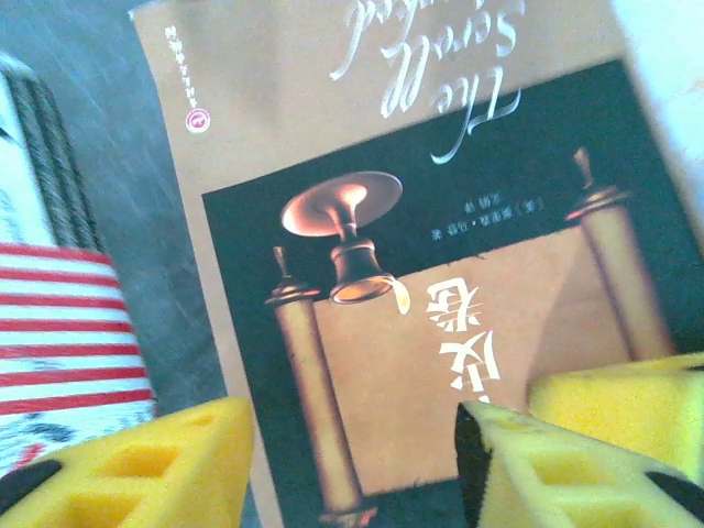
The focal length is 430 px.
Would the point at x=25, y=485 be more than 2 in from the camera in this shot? Yes
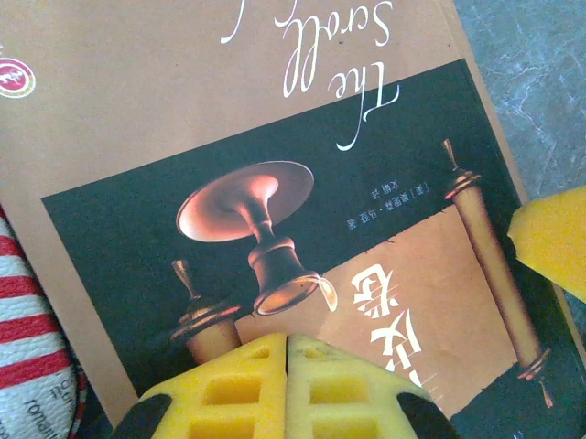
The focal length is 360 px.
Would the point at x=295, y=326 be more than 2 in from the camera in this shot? Yes
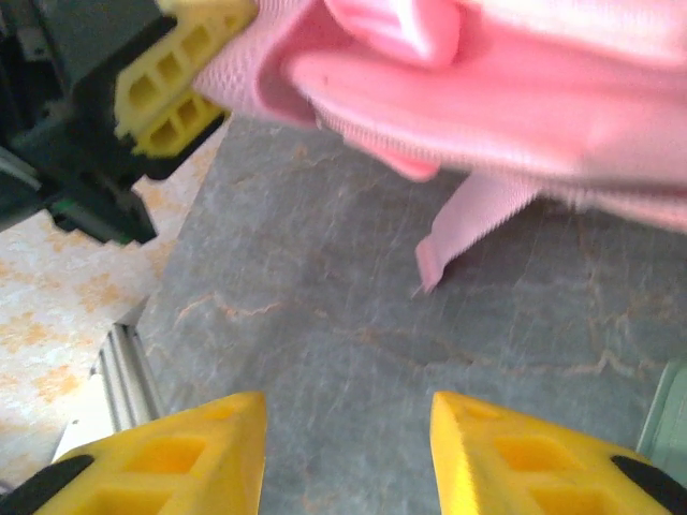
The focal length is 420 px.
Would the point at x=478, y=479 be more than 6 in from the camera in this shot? No
